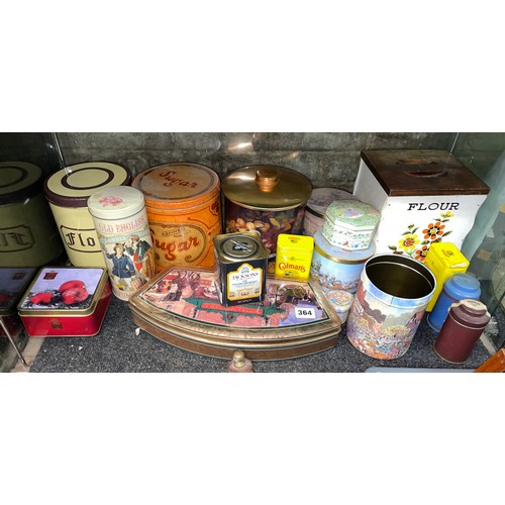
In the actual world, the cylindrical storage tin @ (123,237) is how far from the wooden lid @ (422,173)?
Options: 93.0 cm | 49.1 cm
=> 49.1 cm
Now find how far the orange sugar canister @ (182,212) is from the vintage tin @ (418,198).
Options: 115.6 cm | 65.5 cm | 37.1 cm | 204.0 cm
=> 37.1 cm
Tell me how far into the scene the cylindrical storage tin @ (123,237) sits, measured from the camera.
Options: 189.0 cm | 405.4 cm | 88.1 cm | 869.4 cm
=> 88.1 cm
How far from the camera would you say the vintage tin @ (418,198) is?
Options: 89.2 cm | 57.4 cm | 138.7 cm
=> 89.2 cm
